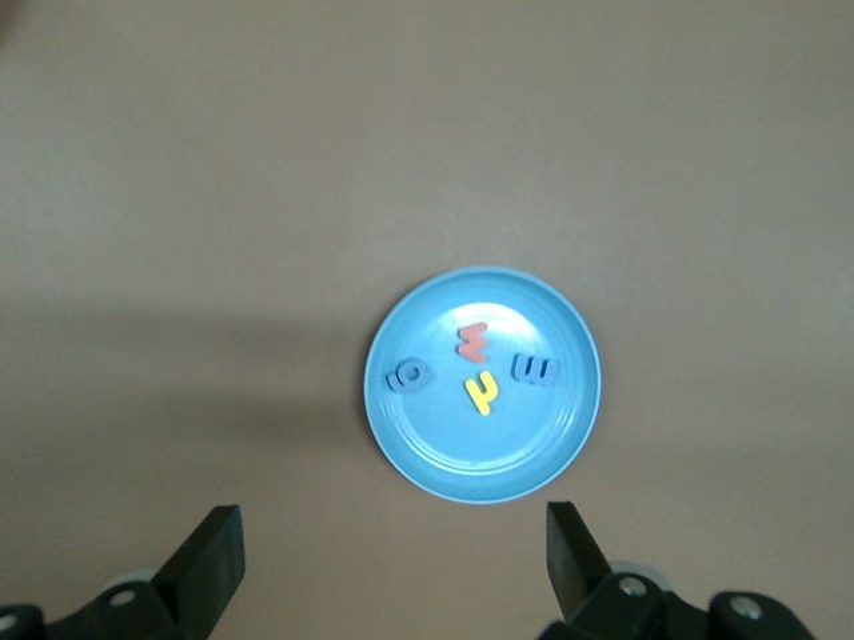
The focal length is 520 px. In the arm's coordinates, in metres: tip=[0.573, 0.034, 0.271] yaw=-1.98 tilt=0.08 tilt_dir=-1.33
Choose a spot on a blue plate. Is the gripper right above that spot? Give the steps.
Blue plate: pixel (485, 379)
Where the gripper would land: (393, 371)
Gap right in the picture ≈ 0.078 m
Gap up in the picture ≈ -0.009 m
Picture right, in the arm's axes = (cos(yaw), sin(yaw)) = (cos(-1.98), sin(-1.98)) = (-0.398, -0.917)
Picture up, in the arm's axes = (-sin(yaw), cos(yaw)) = (0.917, -0.398)
Move = gap right * picture right + gap up * picture up = 0.078 * (-0.398, -0.917) + (-0.009) * (0.917, -0.398) = (-0.039, -0.068) m
New position = tip + move = (0.573, 0.034) + (-0.039, -0.068) = (0.534, -0.034) m
Distance to move = sqrt((-0.039)^2 + (-0.068)^2) = 0.078 m
Lined up (within 0.02 m)? 0.078 >= 0.02, so no
